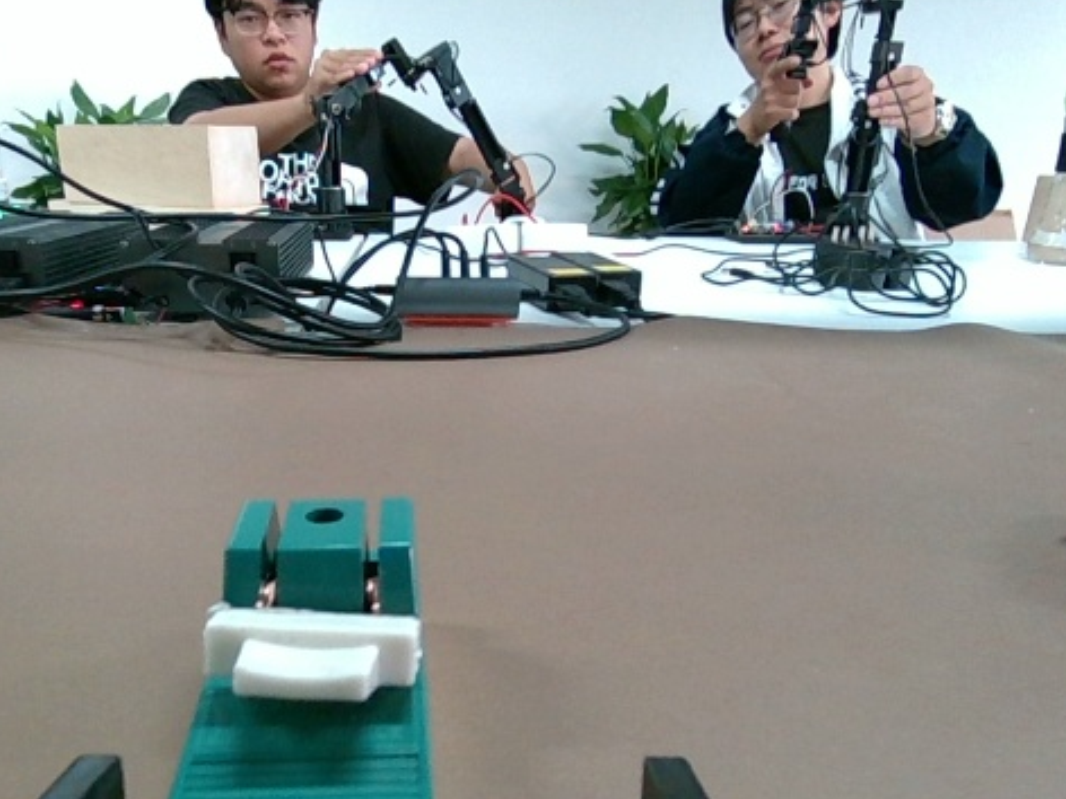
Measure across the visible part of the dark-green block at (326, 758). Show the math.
Actual span ≈ 4.3 cm
Edge pixels: (181, 758), (432, 758)
Span in the image = 432 − 181 = 251 px
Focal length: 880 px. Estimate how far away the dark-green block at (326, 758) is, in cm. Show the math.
Distance = focal length × actual span ÷ span in the image = 880 × 4.3 ÷ 251 = 15.1 cm
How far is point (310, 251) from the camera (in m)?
0.814
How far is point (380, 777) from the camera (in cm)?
14.5
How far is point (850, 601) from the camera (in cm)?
26.2
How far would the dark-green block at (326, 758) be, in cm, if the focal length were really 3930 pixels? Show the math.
Distance = focal length × actual span ÷ span in the image = 3930 × 4.3 ÷ 251 = 67.3 cm
